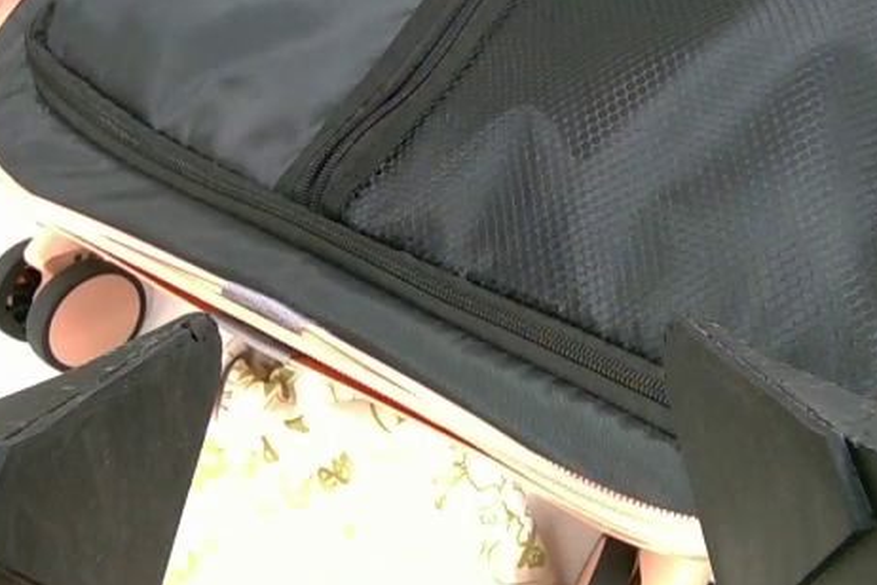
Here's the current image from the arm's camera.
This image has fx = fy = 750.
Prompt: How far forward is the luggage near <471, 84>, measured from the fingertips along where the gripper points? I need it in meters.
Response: 0.163 meters

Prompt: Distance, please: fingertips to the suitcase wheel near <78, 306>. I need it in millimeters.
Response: 264 millimeters

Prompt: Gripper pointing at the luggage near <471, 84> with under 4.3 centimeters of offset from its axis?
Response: No

